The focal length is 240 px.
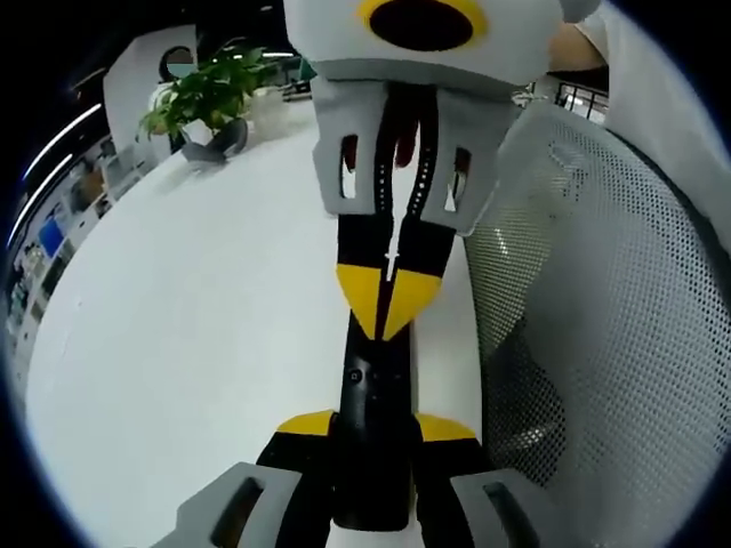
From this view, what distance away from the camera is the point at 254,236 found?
22.2cm

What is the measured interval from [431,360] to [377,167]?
11.5cm

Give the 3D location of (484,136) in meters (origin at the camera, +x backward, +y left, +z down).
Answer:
(-0.073, -0.042, -0.062)

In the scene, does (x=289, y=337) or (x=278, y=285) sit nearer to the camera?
(x=289, y=337)

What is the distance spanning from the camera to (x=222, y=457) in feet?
0.334

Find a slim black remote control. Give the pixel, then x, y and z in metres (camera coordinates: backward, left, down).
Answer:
[372,394], at (-0.125, 0.002, 0.055)

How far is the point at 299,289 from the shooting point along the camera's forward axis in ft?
0.591

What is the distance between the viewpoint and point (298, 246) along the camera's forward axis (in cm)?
21.1

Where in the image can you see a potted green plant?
[206, 103]

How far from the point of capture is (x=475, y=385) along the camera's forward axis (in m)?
0.135

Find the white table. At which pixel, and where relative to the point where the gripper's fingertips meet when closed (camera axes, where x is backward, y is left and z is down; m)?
[206,343], offset (-0.025, 0.129, -0.013)

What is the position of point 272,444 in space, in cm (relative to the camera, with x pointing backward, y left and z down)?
(-6.8, 3.7, 5.3)

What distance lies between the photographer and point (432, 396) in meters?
0.132

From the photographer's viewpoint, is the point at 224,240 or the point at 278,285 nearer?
the point at 278,285

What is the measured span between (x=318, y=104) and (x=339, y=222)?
54mm

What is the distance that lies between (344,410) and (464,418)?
0.070m

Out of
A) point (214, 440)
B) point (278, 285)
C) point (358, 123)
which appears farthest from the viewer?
point (278, 285)

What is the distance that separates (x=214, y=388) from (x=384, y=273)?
138 millimetres

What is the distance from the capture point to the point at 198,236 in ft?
0.755

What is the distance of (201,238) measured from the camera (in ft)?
0.749
